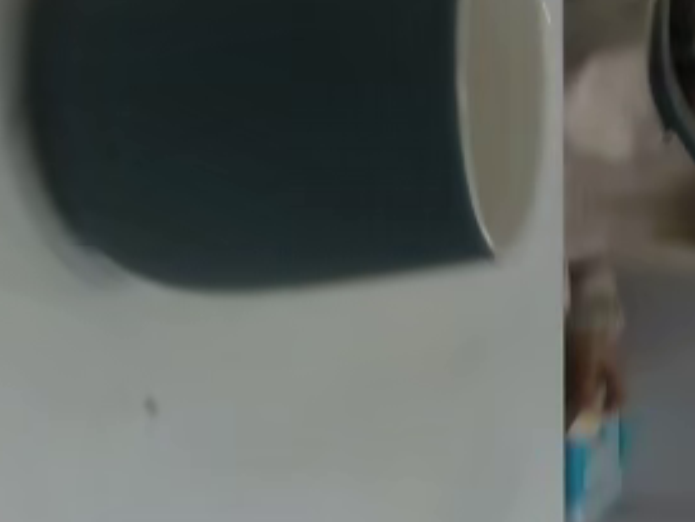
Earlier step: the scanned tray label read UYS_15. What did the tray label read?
The tray label read UYS_15.
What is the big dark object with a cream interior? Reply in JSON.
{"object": "cup"}
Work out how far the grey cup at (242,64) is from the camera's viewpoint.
around 28.6cm
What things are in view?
A dark cup-like object with a pale inside, a white surface, part of a dark rounded object, and a blurry hand near something blue and white.
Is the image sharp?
No, it is soft and blurry, especially in the background at the right.
